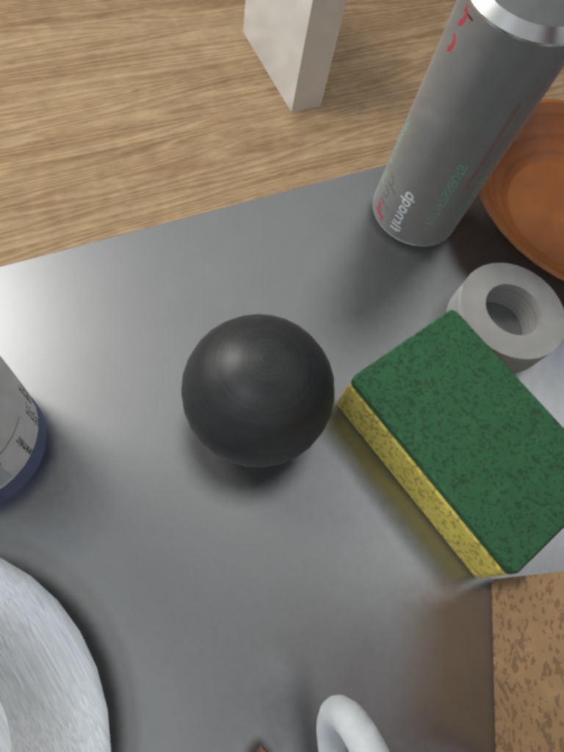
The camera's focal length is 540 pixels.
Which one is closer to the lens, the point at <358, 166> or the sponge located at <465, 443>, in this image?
The sponge located at <465, 443>
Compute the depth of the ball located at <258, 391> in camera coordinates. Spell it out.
Twenty centimetres
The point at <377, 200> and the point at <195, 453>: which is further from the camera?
The point at <377, 200>
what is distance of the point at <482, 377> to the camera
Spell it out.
Twenty-six centimetres
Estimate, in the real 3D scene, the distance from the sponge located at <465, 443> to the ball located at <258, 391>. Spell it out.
Ten centimetres
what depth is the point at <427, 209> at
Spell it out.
Twenty-nine centimetres
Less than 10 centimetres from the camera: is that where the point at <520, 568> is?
No
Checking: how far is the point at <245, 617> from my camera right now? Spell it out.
Twenty-three centimetres
